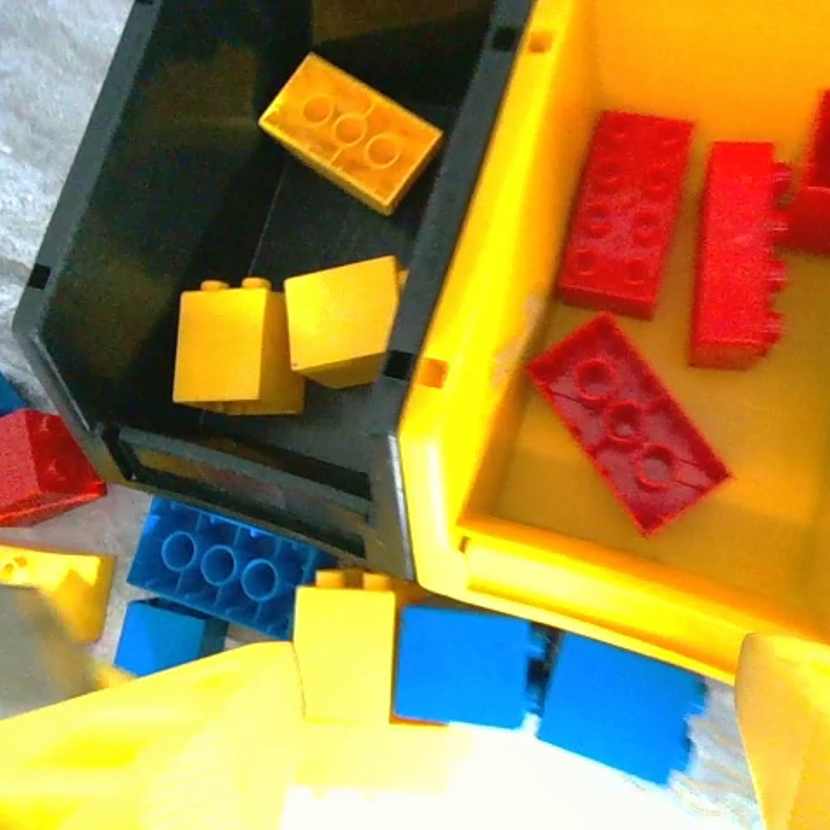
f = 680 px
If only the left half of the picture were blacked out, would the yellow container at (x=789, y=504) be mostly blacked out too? No.
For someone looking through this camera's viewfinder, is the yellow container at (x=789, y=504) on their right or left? Right.
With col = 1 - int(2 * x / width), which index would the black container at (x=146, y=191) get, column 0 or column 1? Column 1.
